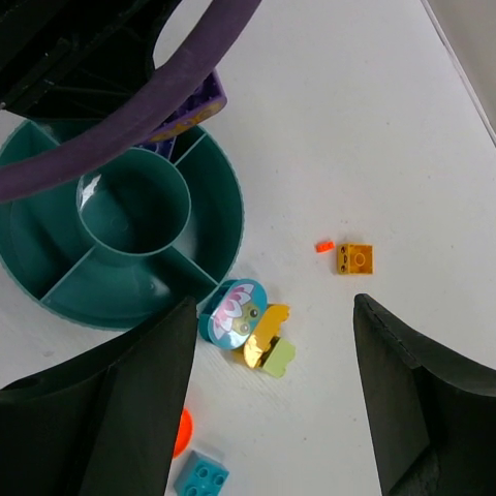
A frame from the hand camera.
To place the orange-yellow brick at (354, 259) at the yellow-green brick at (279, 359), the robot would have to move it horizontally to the left in the image.
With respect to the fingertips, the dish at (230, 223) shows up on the left side of the frame.
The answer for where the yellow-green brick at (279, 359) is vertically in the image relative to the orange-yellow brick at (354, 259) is down.
